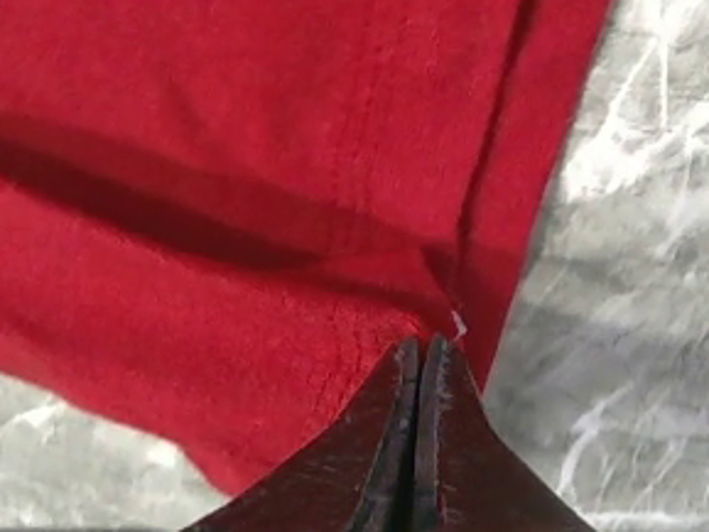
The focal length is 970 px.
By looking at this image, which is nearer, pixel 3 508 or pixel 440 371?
pixel 440 371

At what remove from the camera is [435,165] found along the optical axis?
6.28 inches

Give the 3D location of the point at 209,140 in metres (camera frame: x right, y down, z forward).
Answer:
(-0.025, -0.022, 0.175)

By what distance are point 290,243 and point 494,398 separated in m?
0.047

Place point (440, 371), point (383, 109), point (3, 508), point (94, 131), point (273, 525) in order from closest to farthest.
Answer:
point (273, 525) < point (440, 371) < point (383, 109) < point (94, 131) < point (3, 508)

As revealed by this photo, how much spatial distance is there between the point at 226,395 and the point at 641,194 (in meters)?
0.088

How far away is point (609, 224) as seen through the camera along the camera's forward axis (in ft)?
0.513

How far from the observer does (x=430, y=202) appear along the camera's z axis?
0.533 ft

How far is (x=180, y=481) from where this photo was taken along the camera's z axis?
0.213 metres

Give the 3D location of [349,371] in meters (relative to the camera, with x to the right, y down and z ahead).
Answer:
(-0.001, 0.019, 0.177)

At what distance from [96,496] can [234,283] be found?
75 millimetres

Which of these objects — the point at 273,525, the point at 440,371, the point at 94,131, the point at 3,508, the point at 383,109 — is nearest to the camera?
the point at 273,525

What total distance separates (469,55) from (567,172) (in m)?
0.025

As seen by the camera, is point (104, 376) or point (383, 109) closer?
point (383, 109)

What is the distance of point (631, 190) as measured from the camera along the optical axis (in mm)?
153

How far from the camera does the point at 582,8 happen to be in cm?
14.3

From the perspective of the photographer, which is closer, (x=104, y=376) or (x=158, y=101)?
(x=158, y=101)

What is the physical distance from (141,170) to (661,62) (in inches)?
3.76

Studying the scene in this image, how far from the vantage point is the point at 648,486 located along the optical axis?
17.2cm

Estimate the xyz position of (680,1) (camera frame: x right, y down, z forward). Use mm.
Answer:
(49, -40, 139)

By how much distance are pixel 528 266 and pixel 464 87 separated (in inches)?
1.31

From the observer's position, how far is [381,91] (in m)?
0.159

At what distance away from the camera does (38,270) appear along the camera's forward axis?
196 millimetres
